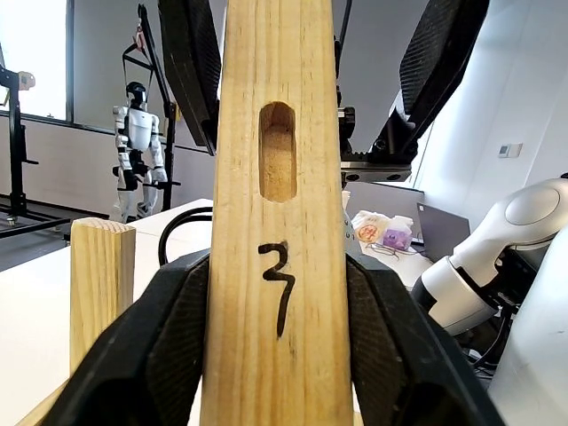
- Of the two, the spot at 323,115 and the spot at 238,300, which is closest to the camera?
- the spot at 238,300
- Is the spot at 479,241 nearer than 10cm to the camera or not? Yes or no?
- no
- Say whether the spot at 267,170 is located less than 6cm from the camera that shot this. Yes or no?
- no
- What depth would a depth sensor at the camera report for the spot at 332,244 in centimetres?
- ~8.0cm
